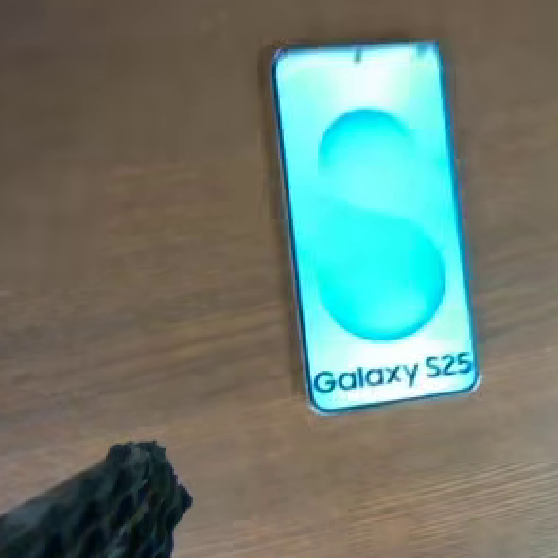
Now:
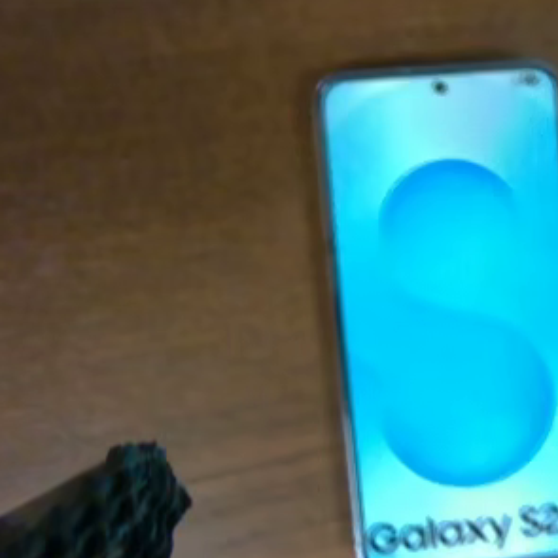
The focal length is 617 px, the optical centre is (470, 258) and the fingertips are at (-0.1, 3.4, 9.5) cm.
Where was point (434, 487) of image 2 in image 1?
[362, 342]
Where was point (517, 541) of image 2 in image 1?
[423, 381]
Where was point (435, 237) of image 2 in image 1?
[358, 162]
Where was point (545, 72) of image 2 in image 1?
[433, 45]
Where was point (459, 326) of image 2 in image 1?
[376, 226]
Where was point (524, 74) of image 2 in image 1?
[418, 47]
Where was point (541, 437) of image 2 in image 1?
[438, 306]
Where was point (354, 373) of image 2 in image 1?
[302, 260]
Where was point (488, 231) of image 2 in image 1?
[395, 159]
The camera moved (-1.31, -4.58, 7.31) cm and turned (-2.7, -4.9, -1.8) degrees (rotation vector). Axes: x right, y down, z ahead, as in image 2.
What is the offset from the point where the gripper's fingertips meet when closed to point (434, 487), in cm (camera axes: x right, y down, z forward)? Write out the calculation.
Same point in image 1: (362, 342)
Lens distortion: small
Corrected for the turn = (362, 342) rotated by (2.7, 4.9, 1.8) degrees = (414, 309)
Disparity in y = 309 - 487 = -178 px
Pixels from centre = 309 - 258 = 51 px
Depth = (focal length * move down - pixels from centre * move ahead) / disparity = (617 * (-4.58) - 51 * 7.31) / (-178) = (-2825.86 - 372.81) / (-178) = -3198.67 / (-178) = 18.0 cm
Right of the camera = (x - centre x) * depth / focal length = (434 - 470) * 18.0 / 617 = -1.1 cm
Down from the camera = (y - centre y) * depth / focal length = (487 - 258) * 18.0 / 617 = 6.7 cm
From the fingertips = (right, down, depth) - fingertips = (-1.1, 6.7, 18.0) - (-0.1, 3.4, 9.5) = (-1.0, 3.3, 8.5) cm
Is that point where the fingertips would close? no
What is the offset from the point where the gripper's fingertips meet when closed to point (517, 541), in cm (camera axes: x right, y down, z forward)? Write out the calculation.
Same point in image 1: (423, 381)
Lens distortion: small
Corrected for the turn = (423, 381) rotated by (2.7, 4.9, 1.8) degrees = (473, 350)
Disparity in y = 350 - 541 = -191 px
Pixels from centre = 350 - 258 = 92 px
Depth = (focal length * move down - pixels from centre * move ahead) / disparity = (617 * (-4.58) - 92 * 7.31) / (-191) = (-2825.86 - 672.52) / (-191) = -3498.38 / (-191) = 18.3 cm
Right of the camera = (x - centre x) * depth / focal length = (517 - 470) * 18.3 / 617 = 1.4 cm
Down from the camera = (y - centre y) * depth / focal length = (541 - 258) * 18.3 / 617 = 8.4 cm
From the fingertips = (right, down, depth) - fingertips = (1.4, 8.4, 18.3) - (-0.1, 3.4, 9.5) = (1.5, 5.0, 8.8) cm
Is that point where the fingertips would close? no
